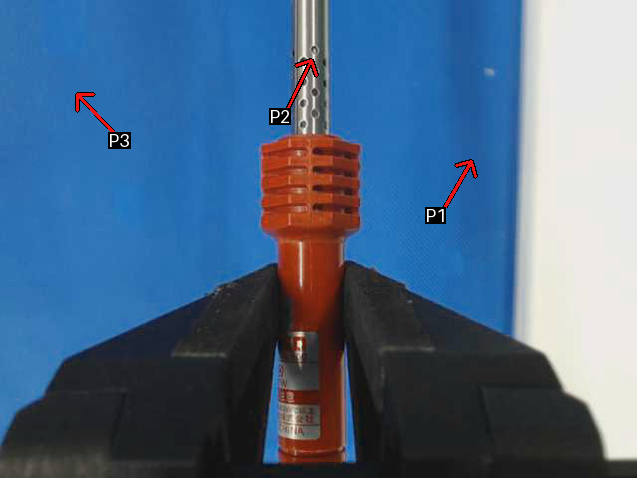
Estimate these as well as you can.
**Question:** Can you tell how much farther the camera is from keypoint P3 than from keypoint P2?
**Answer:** 105 mm, approximately.

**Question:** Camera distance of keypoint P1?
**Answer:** Close to 268 mm.

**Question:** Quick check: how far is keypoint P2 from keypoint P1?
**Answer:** About 133 mm.

